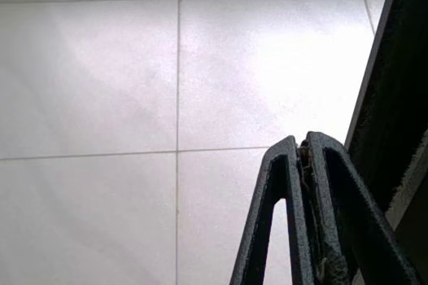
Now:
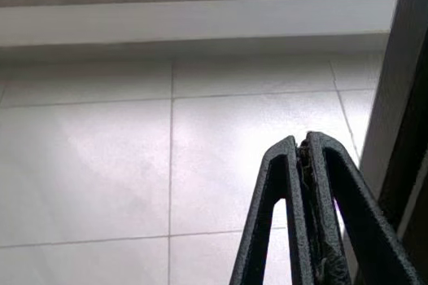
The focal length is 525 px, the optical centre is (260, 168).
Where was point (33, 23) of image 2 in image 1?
out of view
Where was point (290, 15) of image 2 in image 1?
out of view
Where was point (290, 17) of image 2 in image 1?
out of view
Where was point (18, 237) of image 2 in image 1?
[12, 149]
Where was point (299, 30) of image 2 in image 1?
out of view
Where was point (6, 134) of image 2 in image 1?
out of view
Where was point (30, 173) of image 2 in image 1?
[23, 78]
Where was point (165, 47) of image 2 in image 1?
out of view
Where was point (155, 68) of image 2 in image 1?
out of view
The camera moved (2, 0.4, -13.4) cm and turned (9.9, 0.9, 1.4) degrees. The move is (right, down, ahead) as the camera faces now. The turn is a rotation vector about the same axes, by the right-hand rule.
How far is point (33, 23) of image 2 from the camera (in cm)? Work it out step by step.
In image 1: out of view, so can't triangulate
Estimated depth ≈ 178.3 cm
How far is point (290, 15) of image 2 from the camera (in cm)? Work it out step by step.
In image 1: out of view, so can't triangulate
Estimated depth ≈ 185.7 cm
